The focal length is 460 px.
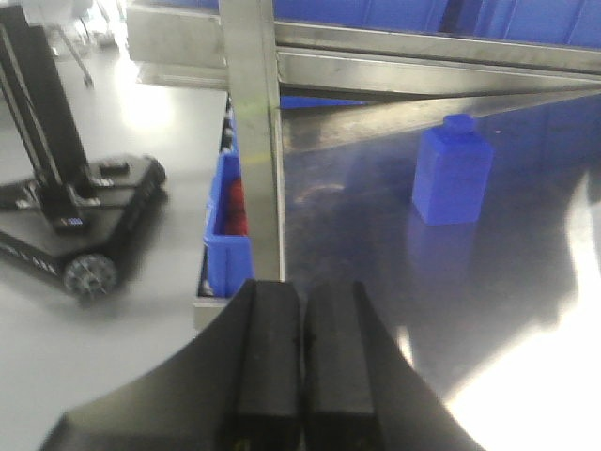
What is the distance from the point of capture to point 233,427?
66mm

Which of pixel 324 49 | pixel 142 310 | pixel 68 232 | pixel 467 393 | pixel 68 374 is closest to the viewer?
pixel 467 393

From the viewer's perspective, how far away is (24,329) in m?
1.339

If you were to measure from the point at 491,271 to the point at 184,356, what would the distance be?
32.0cm

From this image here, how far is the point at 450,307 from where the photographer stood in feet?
1.052

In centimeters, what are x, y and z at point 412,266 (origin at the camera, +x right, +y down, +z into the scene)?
(9.5, 4.7, 35.6)

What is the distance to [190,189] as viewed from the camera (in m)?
1.943

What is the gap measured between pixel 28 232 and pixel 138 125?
44.83 inches

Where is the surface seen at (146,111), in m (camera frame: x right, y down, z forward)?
(-0.821, -0.539, 2.679)

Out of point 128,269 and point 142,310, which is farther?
point 128,269

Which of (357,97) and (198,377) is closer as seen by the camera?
(198,377)

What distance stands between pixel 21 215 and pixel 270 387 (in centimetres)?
176.1

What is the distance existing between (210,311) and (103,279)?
59.0 cm

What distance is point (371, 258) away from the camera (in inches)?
14.35

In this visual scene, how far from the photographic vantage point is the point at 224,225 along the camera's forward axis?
1.034 meters

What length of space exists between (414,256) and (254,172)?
34.8 cm

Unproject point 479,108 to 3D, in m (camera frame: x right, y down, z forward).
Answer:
(0.249, -0.126, 0.609)

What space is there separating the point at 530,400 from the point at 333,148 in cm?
32.6

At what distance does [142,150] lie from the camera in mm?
2254

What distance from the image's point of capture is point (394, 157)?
504mm

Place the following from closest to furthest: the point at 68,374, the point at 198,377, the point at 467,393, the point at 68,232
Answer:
the point at 198,377, the point at 467,393, the point at 68,374, the point at 68,232

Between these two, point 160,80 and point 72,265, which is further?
point 72,265

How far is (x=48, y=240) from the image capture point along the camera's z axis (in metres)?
1.462
